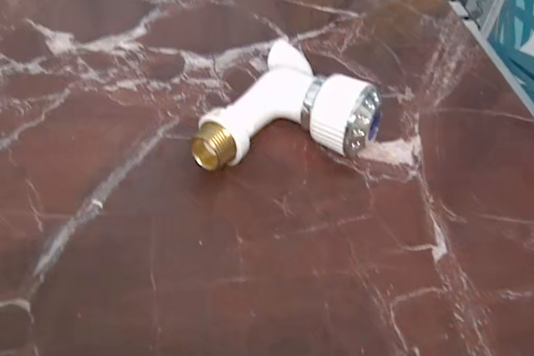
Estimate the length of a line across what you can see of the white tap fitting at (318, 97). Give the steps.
Actual size ≈ 8.6 cm
Edges: (216, 108), (378, 91)
Apparent size = sqrt((378 - 216)^2 + (108 - 91)^2) = 163 px
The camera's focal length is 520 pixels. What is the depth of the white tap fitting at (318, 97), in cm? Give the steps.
Distance = focal length * actual size / apparent size = 520 * 8.6 / 163 = 27.4 cm
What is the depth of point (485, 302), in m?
0.250
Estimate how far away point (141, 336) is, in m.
0.212
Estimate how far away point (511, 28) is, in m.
0.480
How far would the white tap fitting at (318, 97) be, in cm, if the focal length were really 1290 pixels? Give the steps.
Distance = focal length * actual size / apparent size = 1290 * 8.6 / 163 = 68.1 cm
